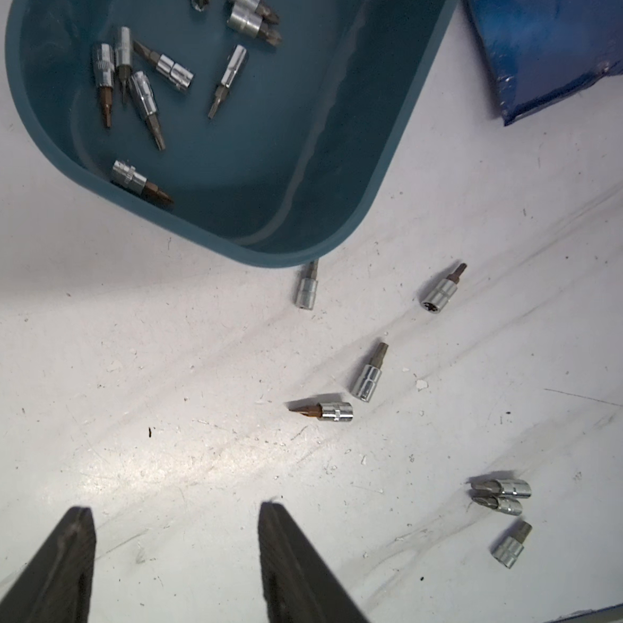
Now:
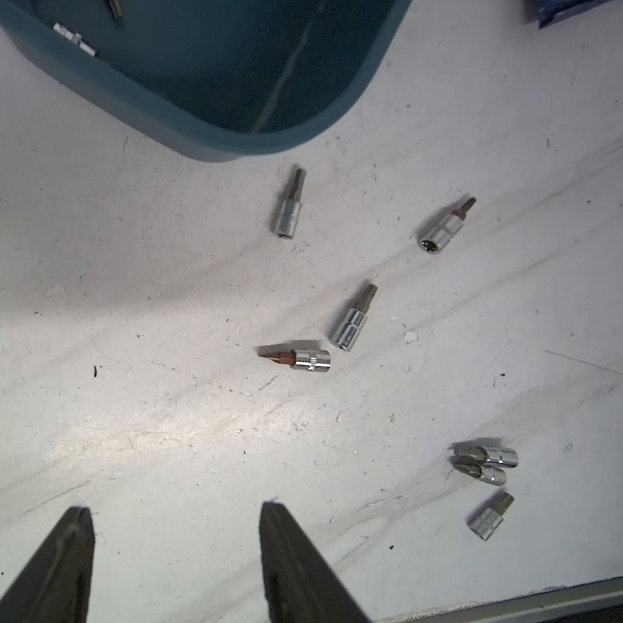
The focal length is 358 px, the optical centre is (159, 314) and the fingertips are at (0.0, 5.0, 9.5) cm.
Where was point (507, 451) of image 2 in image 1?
[520, 483]
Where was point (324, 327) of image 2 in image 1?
[344, 381]
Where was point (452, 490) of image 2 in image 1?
[473, 522]
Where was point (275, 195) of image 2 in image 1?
[295, 273]
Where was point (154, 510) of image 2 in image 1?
[204, 554]
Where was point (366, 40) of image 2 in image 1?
[363, 177]
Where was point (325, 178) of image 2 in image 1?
[335, 256]
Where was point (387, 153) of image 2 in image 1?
[386, 232]
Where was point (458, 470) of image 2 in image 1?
[476, 503]
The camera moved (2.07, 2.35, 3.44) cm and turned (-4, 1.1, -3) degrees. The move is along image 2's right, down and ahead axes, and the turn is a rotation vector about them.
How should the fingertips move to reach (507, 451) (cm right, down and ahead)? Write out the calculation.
In image 1: (520, 483)
Lens distortion: small, but non-square pixels can throw off triangulation
Depth by eye ≈ 22.6 cm
Right of the camera ≈ 22.1 cm
Down from the camera ≈ 8.1 cm
Offset = (right, down, depth) − fingertips = (22.1, 8.1, 22.6) − (0.0, 5.0, 9.5) = (22.1, 3.1, 13.1) cm
Is that point where the fingertips would close? no
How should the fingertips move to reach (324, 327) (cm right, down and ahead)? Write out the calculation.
In image 1: (344, 381)
Lens distortion: small, but non-square pixels can throw off triangulation
Depth by eye ≈ 20.2 cm
Right of the camera = (x − centre x) × depth ÷ focal length = (324 − 159) × 20.2 ÷ 358 = 9.3 cm
Down from the camera = (y − centre y) × depth ÷ focal length = (327 − 314) × 20.2 ÷ 358 = 0.7 cm
Offset = (right, down, depth) − fingertips = (9.3, 0.7, 20.2) − (0.0, 5.0, 9.5) = (9.3, -4.3, 10.7) cm
Is that point where the fingertips would close? no
